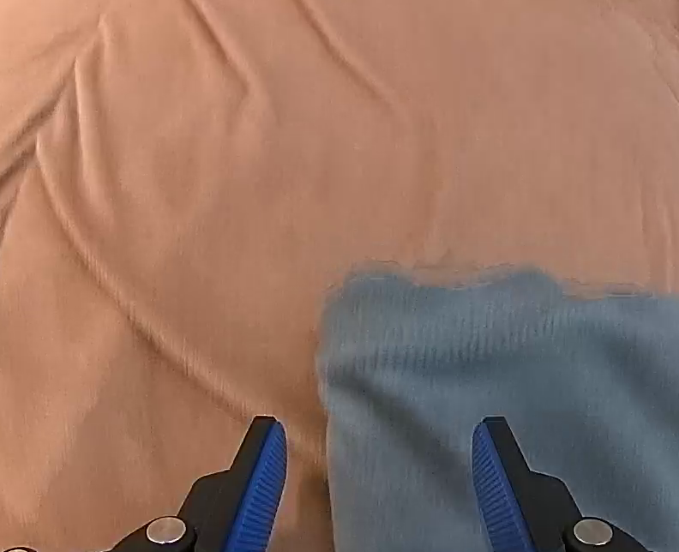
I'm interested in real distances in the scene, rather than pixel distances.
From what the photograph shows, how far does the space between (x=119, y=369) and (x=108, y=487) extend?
0.035 m

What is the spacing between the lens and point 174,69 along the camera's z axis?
0.213 meters

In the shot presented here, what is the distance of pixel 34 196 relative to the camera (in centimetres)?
17.3

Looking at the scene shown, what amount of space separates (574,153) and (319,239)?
0.140m

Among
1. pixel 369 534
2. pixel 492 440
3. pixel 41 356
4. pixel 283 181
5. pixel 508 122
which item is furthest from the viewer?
pixel 508 122

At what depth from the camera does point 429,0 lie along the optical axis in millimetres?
277

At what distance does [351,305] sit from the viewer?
0.142m

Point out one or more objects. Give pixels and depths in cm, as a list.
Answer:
- small grey fleece garment [611,453]: 13.0 cm
- orange bedspread [284,83]: 21.9 cm

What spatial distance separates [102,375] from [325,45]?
18.1 centimetres

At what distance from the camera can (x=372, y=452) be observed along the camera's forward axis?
126 mm

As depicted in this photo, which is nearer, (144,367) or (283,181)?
(144,367)

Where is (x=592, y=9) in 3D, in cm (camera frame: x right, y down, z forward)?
(18.4, -20.0, 32.4)

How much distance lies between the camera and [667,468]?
0.132m

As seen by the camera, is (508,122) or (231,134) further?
(508,122)

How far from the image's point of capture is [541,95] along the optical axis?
9.98 inches

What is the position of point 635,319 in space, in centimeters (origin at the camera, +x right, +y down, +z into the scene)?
(9.4, 1.3, 15.0)

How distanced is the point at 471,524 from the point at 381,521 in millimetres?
23

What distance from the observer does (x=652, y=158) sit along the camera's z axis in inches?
9.81
